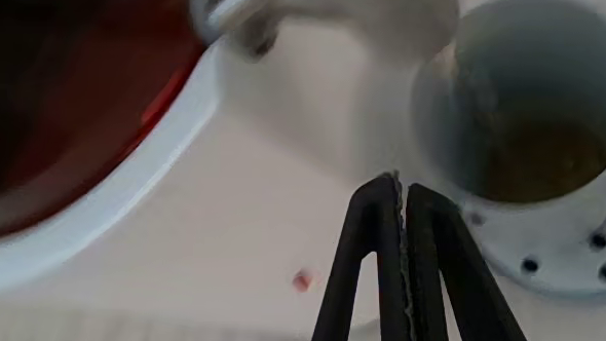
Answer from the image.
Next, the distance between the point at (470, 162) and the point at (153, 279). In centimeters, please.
13.4 centimetres
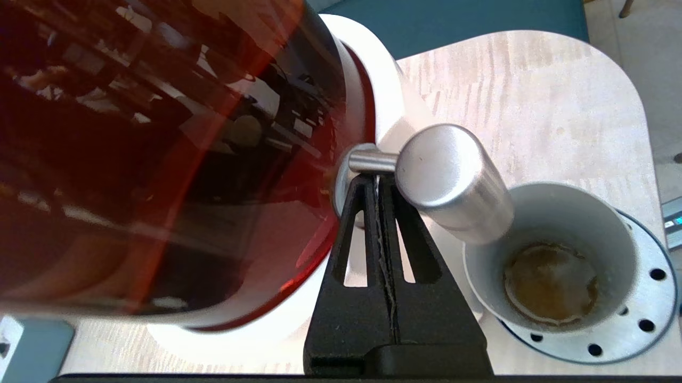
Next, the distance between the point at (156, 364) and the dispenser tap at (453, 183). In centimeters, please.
63.2 centimetres
